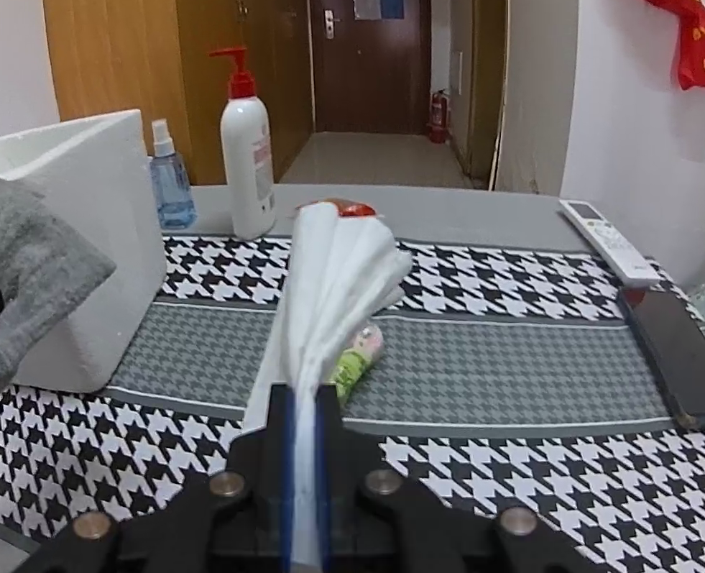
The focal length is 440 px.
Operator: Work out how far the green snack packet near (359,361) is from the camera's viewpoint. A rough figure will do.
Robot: 26 centimetres.
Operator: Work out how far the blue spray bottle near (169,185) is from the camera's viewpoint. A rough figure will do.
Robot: 46 centimetres.
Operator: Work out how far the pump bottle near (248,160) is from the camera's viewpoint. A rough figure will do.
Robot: 41 centimetres.
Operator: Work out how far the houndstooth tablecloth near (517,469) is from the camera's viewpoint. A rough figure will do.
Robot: 23 centimetres.
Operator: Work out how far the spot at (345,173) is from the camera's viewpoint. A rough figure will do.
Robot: 289 centimetres.
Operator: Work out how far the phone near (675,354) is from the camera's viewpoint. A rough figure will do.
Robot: 28 centimetres.
